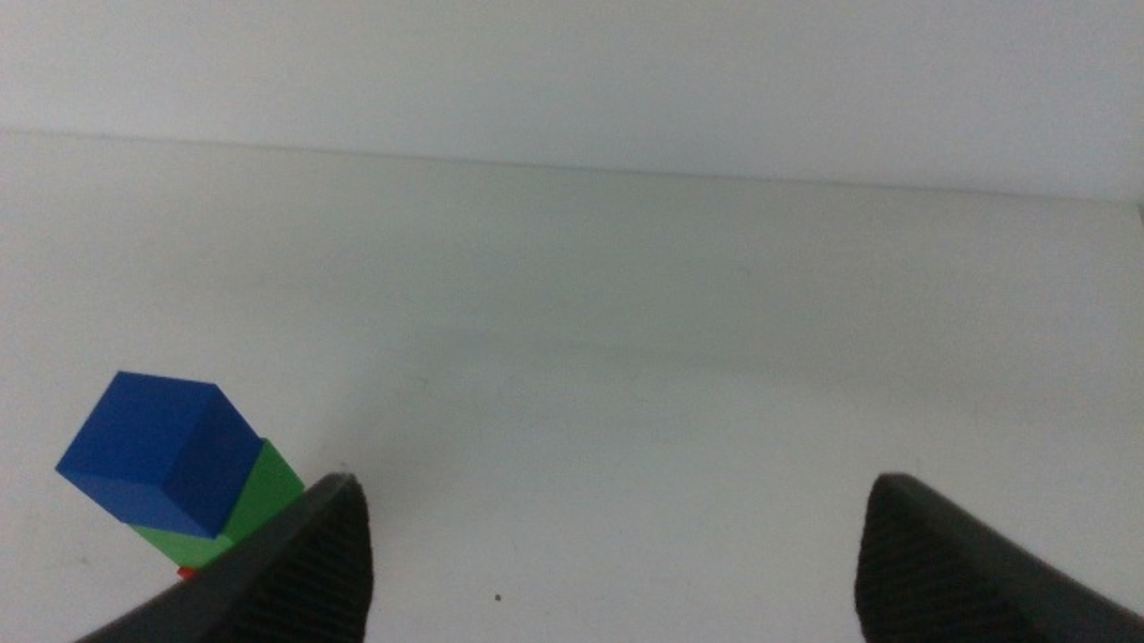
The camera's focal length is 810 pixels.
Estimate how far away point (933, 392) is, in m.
0.499
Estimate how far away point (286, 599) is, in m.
0.089
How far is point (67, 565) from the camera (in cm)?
46.5
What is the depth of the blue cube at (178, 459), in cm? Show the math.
True size ≈ 7.0 cm
Opposite edges: (95, 405), (236, 497)
Size in pixels = sqrt((236 - 95)^2 + (497 - 405)^2) = 168 px
Distance from the camera = focal length * true size / size in pixels = 810 * 7.0 / 168 = 33.8 cm
